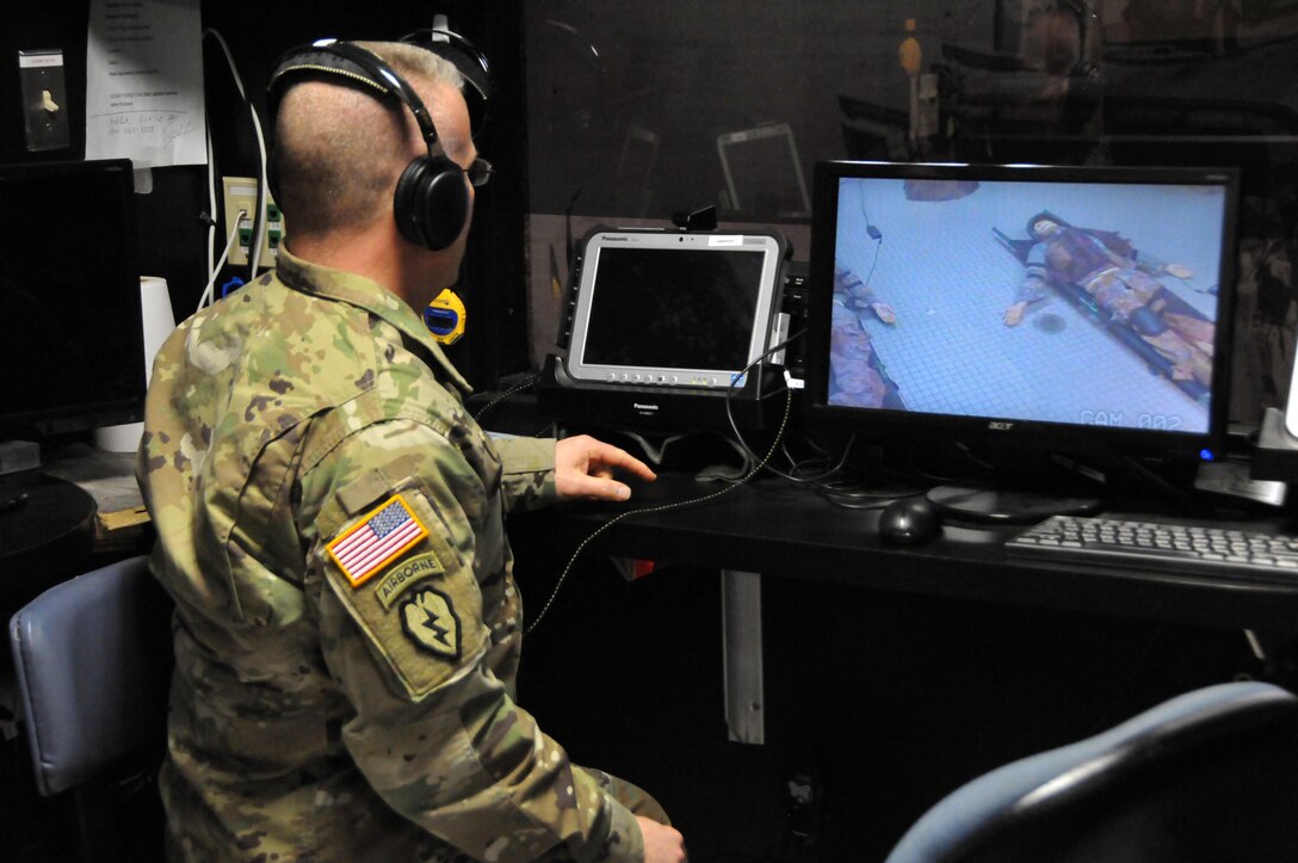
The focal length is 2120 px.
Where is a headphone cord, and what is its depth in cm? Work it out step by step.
Position in the image: (674, 504)
Endpoints: (524, 634), (791, 400)
Size in the image = √((791 − 524)² + (634 − 400)²) = 355 px
Actual size ≈ 40.4 cm
Depth = focal length × actual size / size in the image = 2120 × 40.4 / 355 = 241.3 cm
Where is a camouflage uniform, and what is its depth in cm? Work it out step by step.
Position in the image: (351, 598)
Endpoints: (252, 287), (428, 858)
Size in the image = √((428 − 252)² + (858 − 287)²) = 598 px
Actual size ≈ 52.8 cm
Depth = focal length × actual size / size in the image = 2120 × 52.8 / 598 = 187.2 cm
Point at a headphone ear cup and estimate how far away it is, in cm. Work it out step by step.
Position in the image: (431, 202)
Endpoints: (430, 248), (432, 156)
Size in the image = √((432 − 430)² + (248 − 156)²) = 92 px
Actual size ≈ 8.5 cm
Depth = focal length × actual size / size in the image = 2120 × 8.5 / 92 = 195.9 cm
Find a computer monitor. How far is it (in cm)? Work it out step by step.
Position in the image: (1024, 306)
Endpoints: (810, 294), (1230, 316)
Size in the image = √((1230 − 810)² + (316 − 294)²) = 421 px
Actual size ≈ 45.3 cm
Depth = focal length × actual size / size in the image = 2120 × 45.3 / 421 = 228.1 cm
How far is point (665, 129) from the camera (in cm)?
285.6
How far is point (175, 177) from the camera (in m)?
2.895
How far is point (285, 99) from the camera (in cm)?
196.9
